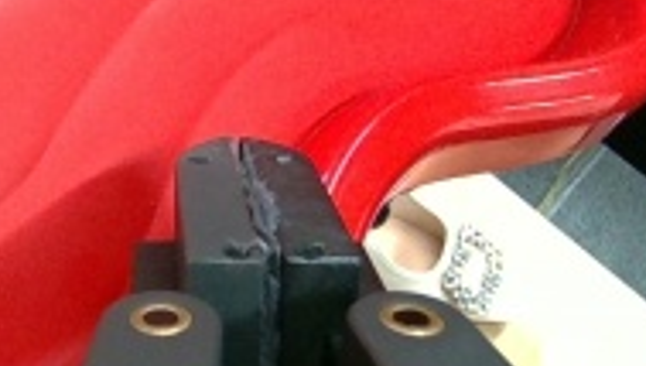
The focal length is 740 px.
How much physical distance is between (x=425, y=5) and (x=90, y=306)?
105 millimetres

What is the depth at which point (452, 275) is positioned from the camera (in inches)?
19.62

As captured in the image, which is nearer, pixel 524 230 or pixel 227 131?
pixel 227 131

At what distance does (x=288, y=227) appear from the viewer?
3.42 inches

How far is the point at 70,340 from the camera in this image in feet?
0.348

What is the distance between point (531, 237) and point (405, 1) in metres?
0.466

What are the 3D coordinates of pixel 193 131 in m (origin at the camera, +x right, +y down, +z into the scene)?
(-0.022, -0.008, 0.121)

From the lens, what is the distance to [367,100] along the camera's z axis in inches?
5.83

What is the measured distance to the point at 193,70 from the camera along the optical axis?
0.127m

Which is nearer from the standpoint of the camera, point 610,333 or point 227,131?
point 227,131

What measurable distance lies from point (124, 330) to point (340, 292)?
0.025 meters

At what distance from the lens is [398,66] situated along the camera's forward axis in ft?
0.537

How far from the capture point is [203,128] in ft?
0.414

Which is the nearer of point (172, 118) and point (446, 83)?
point (172, 118)

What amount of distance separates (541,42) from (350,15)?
0.064 m

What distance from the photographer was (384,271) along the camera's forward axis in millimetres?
485

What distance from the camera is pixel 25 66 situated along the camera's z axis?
10.4cm

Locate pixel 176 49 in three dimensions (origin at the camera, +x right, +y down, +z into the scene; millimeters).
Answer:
(-25, -23, 125)

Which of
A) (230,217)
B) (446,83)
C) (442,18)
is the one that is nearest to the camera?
(230,217)

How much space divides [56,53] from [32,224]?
0.088 ft

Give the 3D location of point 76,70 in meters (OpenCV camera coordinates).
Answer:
(-0.038, -0.018, 0.111)

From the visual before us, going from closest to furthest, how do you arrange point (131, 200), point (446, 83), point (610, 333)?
point (131, 200) < point (446, 83) < point (610, 333)

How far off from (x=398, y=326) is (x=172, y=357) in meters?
0.023
